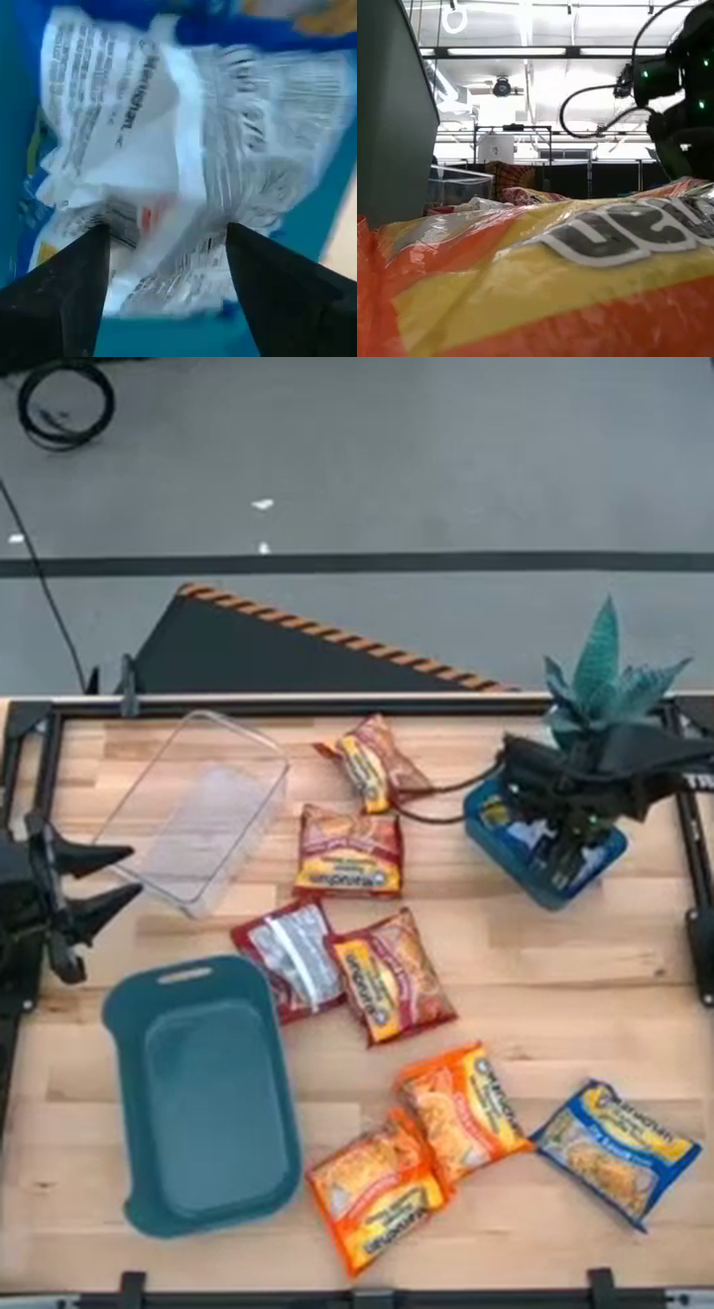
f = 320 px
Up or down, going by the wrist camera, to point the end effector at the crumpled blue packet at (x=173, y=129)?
Up.
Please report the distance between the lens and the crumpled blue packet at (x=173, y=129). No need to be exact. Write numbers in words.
Nine centimetres.
